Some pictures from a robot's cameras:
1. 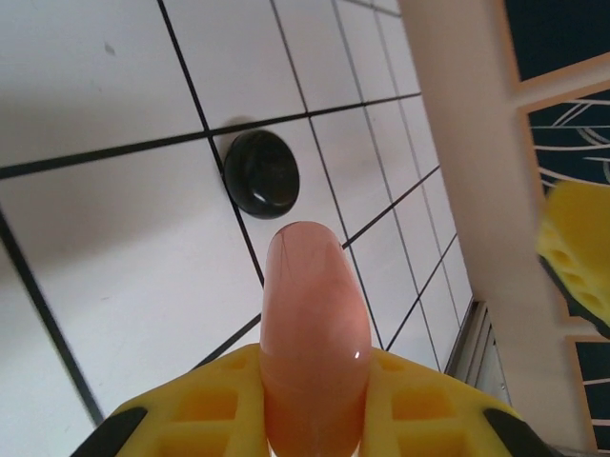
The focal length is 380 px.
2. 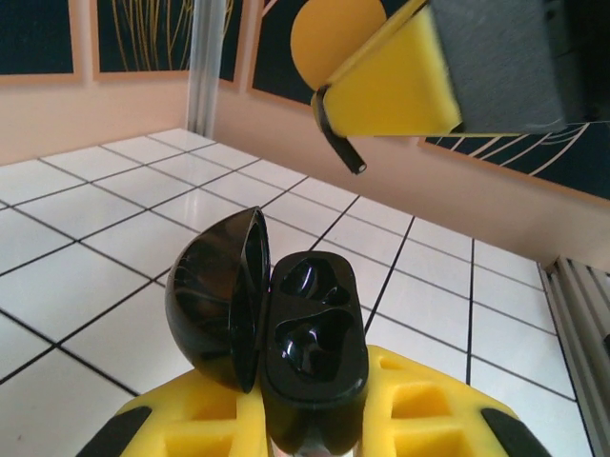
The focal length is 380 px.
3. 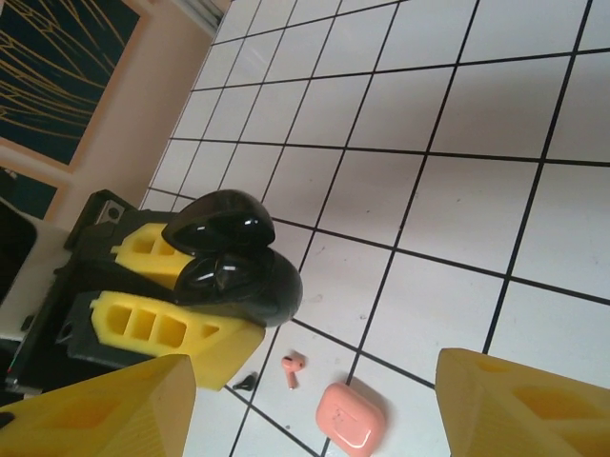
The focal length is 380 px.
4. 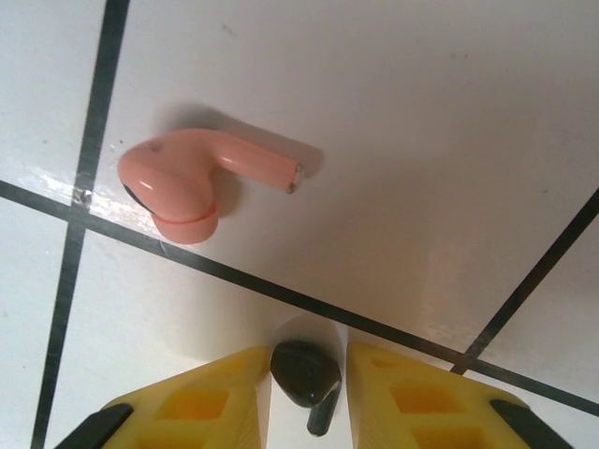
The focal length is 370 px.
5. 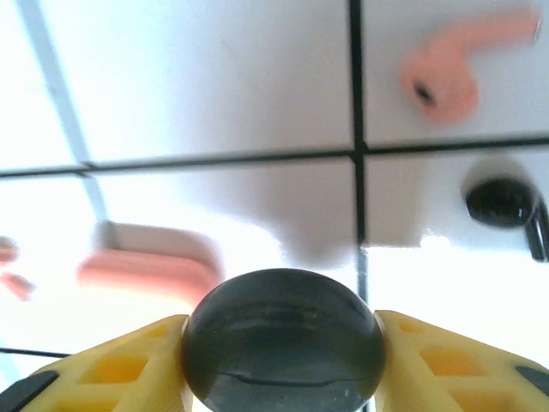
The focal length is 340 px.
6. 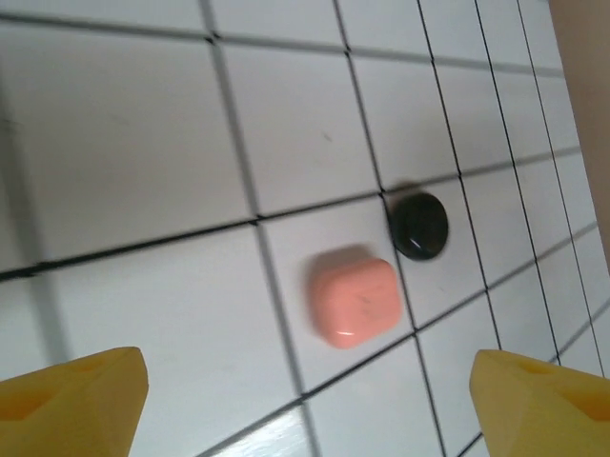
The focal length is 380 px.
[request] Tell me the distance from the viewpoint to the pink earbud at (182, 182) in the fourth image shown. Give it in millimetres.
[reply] 65 mm.
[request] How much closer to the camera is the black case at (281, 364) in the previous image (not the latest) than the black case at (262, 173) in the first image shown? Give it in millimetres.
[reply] 122 mm.
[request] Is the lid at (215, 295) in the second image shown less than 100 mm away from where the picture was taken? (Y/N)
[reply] Y.
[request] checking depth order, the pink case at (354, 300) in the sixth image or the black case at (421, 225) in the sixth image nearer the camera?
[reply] The pink case.
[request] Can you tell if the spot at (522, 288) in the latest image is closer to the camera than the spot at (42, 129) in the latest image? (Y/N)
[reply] N.
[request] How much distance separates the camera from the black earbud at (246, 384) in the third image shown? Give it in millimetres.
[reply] 398 mm.
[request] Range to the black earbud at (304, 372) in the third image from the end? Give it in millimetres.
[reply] 85 mm.
